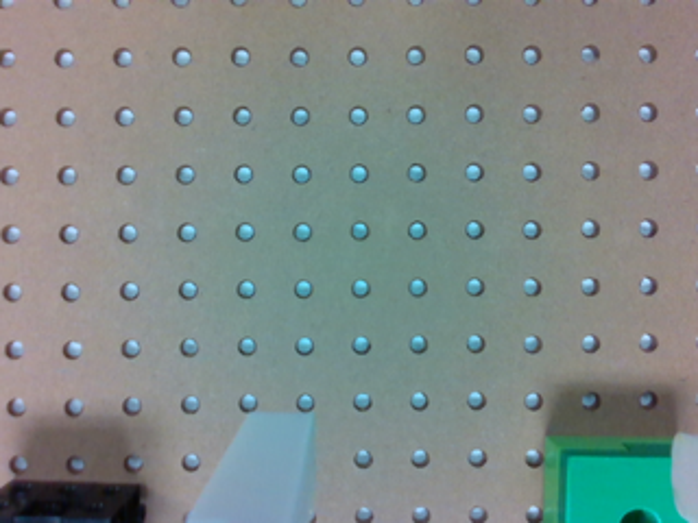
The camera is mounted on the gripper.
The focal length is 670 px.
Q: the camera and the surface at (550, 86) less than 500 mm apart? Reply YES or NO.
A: YES
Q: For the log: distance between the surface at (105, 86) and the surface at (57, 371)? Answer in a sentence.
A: Measured in 3D, the distance from the surface at (105, 86) to the surface at (57, 371) is 127 mm.
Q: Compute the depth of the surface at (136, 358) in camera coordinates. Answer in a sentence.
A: In this image, the depth of the surface at (136, 358) is roughly 297 mm.
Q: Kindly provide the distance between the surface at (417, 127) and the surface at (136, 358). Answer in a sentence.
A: The distance from the surface at (417, 127) to the surface at (136, 358) is 161 mm.
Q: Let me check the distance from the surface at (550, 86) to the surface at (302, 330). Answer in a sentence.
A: Measured point to point, the surface at (550, 86) and the surface at (302, 330) are 153 mm apart.
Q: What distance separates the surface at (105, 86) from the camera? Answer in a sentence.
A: The depth of the surface at (105, 86) is 294 mm.
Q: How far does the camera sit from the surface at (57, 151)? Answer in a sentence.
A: In camera coordinates, the surface at (57, 151) has a depth of 294 mm.
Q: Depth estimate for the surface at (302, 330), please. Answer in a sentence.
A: The surface at (302, 330) sits 297 mm from the camera.
